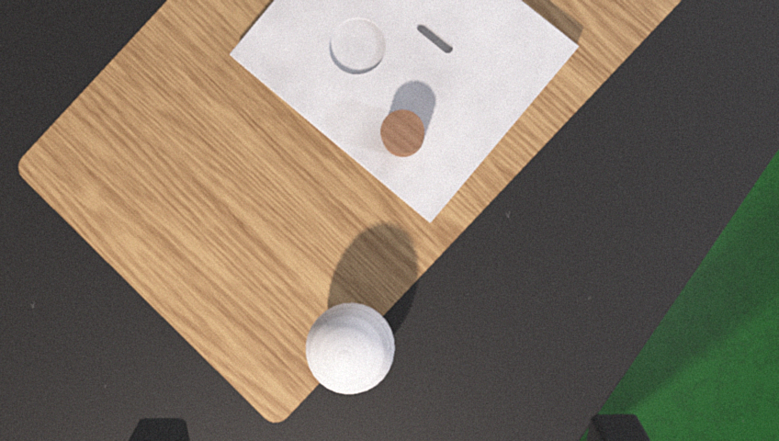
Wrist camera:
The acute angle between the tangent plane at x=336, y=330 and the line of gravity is 55°.
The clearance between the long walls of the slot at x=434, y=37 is 0.007 metres.
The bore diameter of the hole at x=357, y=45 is 0.039 metres.
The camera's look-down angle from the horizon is 86°.
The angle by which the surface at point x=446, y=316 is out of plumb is 90°.
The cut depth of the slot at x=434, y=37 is 0.007 metres.
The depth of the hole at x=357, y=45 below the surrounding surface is 0.003 metres.
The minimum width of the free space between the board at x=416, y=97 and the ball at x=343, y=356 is 0.069 metres.
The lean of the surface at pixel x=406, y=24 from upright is 90°.
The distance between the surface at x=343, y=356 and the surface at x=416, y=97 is 0.176 metres.
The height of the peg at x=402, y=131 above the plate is 0.017 metres.
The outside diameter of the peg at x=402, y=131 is 0.028 metres.
